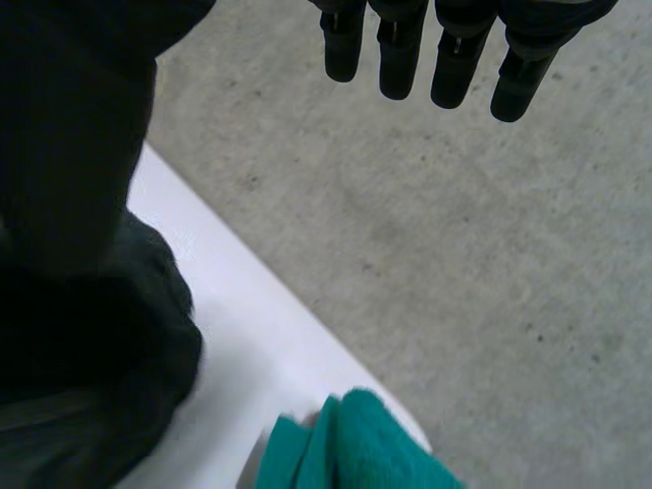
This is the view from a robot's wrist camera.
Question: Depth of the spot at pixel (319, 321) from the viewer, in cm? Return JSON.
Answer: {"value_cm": 58.4}

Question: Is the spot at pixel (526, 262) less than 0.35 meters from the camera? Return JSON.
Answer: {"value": false}

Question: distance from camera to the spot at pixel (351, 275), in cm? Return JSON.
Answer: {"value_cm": 56.8}

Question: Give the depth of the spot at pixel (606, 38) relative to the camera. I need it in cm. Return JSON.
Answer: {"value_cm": 47.5}

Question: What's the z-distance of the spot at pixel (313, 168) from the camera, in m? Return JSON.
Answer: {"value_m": 0.555}

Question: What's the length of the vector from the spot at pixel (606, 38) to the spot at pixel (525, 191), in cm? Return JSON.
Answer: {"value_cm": 19.8}

